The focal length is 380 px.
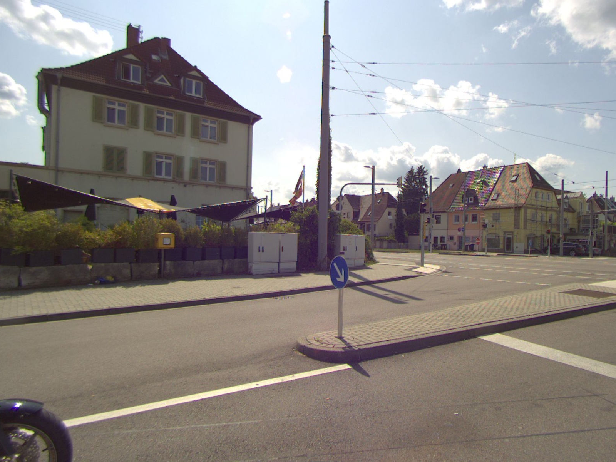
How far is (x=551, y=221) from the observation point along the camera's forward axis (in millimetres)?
54405

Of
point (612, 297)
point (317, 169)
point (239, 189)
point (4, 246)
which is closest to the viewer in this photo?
point (612, 297)

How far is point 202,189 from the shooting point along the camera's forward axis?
93.0ft

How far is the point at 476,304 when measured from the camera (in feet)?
22.9

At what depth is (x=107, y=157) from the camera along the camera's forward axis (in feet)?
82.8

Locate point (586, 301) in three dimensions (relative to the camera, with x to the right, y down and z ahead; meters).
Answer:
(5.79, 1.41, 7.69)

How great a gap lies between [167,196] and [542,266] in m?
23.3

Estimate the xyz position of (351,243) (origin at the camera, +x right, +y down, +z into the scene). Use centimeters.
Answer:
(205, 58, 1764)

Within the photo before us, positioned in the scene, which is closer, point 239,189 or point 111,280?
point 111,280

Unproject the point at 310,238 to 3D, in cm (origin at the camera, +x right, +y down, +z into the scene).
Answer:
(12, 33, 1703)

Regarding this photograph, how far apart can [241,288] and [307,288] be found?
1941mm

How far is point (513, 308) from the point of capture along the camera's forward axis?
6.65 meters

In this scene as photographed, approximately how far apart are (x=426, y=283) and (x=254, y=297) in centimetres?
534

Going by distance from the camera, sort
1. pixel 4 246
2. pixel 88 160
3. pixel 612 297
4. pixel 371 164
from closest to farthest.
pixel 612 297 < pixel 4 246 < pixel 88 160 < pixel 371 164

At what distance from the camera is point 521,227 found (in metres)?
50.4

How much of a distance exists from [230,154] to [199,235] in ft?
57.3

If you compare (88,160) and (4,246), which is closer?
(4,246)

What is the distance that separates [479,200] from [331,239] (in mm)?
46343

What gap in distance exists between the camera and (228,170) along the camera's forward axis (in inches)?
1156

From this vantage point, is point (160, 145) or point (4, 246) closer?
point (4, 246)

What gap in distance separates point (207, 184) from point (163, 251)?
16.9 m

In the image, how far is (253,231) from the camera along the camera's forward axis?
13.8 meters

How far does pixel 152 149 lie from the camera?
26580 millimetres
